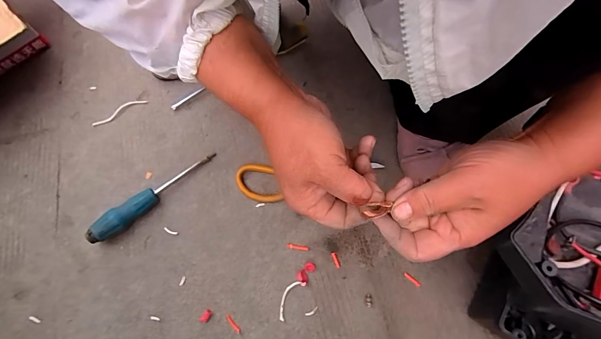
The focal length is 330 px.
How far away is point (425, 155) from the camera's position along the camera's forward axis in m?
0.437

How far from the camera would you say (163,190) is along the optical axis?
1.524 feet

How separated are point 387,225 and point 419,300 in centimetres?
21.2

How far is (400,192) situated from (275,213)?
9.03 inches

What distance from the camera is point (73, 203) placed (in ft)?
1.530

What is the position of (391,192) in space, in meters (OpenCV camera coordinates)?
(0.073, 0.019, 0.261)

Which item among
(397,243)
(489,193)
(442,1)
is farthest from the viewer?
(397,243)

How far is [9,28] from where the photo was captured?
44.3 cm

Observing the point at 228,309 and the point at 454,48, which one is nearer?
the point at 454,48

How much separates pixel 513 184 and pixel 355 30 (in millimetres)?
172

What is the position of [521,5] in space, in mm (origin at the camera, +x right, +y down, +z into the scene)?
(86, -63, 127)

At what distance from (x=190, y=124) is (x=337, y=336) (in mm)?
365

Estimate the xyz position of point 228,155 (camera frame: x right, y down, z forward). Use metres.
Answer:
(-0.108, -0.022, 0.490)

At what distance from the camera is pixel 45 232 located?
451 mm

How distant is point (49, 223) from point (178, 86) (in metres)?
0.271

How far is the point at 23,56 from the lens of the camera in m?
0.551

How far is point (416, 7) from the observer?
5.95 inches

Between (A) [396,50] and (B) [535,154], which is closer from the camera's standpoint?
(B) [535,154]

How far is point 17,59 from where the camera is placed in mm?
548

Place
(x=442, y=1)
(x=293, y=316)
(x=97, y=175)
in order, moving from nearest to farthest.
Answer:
(x=442, y=1)
(x=293, y=316)
(x=97, y=175)

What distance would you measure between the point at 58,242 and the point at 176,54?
0.358 m

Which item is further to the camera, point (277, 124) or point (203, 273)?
point (203, 273)

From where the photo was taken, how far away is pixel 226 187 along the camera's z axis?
1.532 ft
